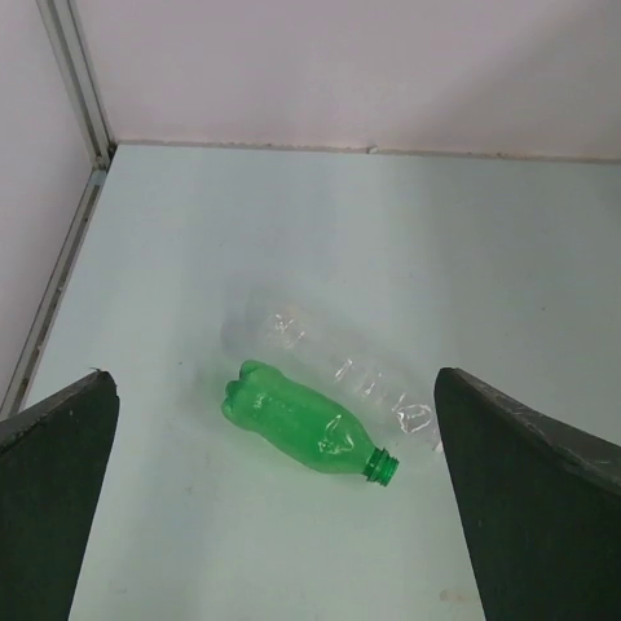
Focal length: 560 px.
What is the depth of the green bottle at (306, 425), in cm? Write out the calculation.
Actual span: about 15.5 cm
Edge pixels: (232, 382), (391, 475)
Apparent span = sqrt((391 - 232)^2 + (475 - 382)^2) = 184 px
Distance from the camera = focal length * actual span / apparent span = 560 * 15.5 / 184 = 47.2 cm
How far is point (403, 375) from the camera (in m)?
0.55
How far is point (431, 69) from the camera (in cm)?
66.5
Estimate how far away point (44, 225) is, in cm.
64.3
